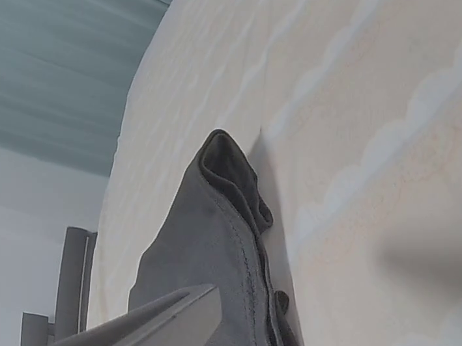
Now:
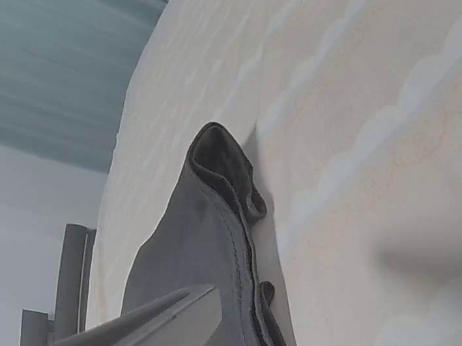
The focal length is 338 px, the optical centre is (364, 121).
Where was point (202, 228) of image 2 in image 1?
[209, 234]
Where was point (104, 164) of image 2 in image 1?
[105, 168]
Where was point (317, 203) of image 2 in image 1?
[324, 217]
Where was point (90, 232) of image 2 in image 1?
[91, 235]
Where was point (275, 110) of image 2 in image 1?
[280, 120]
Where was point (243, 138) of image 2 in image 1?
[247, 147]
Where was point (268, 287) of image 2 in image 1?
[283, 296]
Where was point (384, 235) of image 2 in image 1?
[393, 252]
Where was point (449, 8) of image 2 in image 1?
[459, 20]
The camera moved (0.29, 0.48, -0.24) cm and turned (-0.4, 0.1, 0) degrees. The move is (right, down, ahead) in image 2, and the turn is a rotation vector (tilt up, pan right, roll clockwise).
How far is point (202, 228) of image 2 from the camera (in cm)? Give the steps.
Same point in image 1: (209, 234)
Lens distortion: too large to triangulate
Depth by eye ≈ 19.8 cm
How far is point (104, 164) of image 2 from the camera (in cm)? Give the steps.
Same point in image 1: (105, 168)
Lens distortion: too large to triangulate
Depth by eye ≈ 211.2 cm
